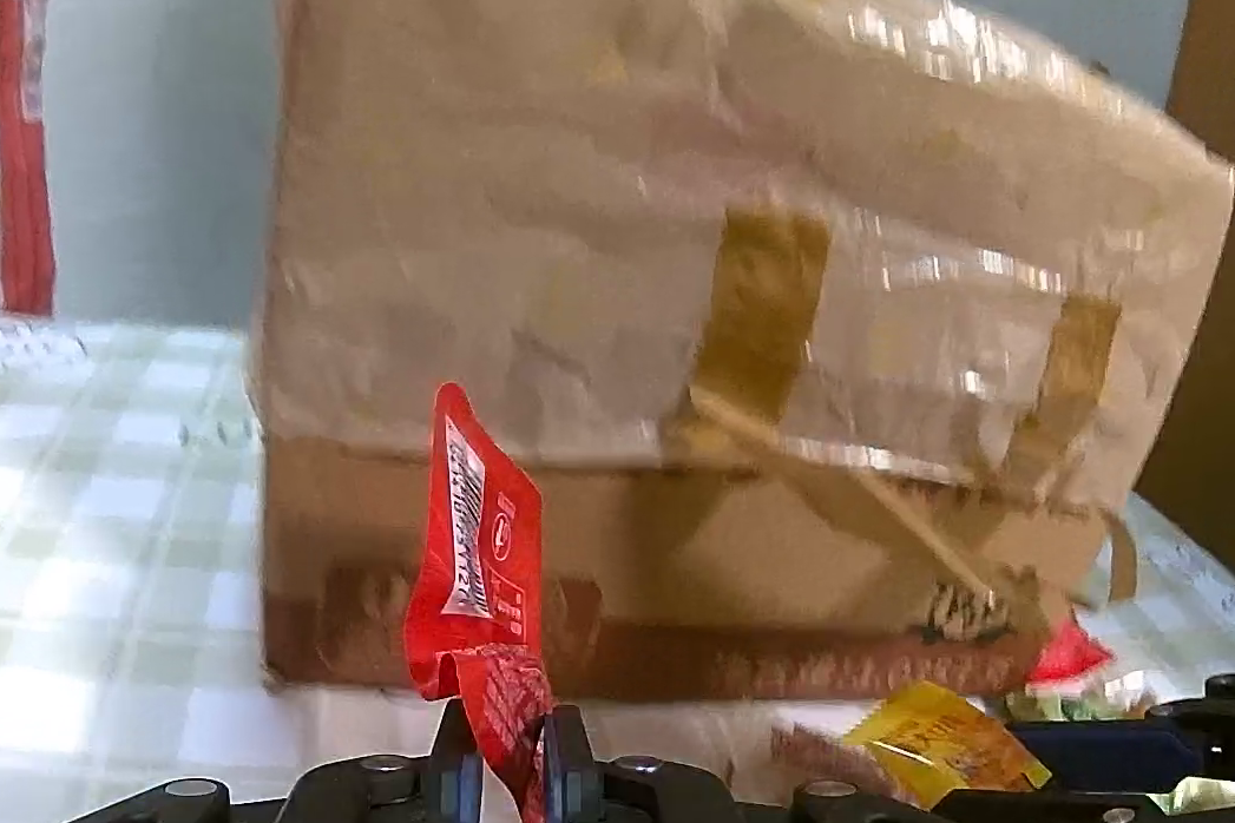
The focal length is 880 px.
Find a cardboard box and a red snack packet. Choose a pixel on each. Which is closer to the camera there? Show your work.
Cardboard box: at (624, 177), depth: about 18.6 cm
Red snack packet: at (473, 619), depth: about 14.4 cm
Compare the depths: 14.4 < 18.6
Closer: red snack packet
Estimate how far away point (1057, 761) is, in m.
0.204
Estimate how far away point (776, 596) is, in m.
0.262
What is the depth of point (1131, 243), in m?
0.204
